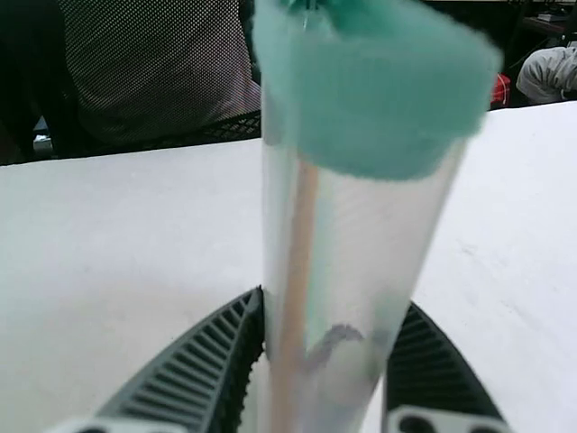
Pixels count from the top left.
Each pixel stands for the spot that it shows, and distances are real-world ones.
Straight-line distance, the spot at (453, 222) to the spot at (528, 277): 7cm.
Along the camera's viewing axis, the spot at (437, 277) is 30cm out.
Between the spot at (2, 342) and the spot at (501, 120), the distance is 54cm.
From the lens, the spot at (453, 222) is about 35cm away.
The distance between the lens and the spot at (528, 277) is 30cm.
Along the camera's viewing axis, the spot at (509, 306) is 28cm out.
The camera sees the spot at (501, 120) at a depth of 50cm.
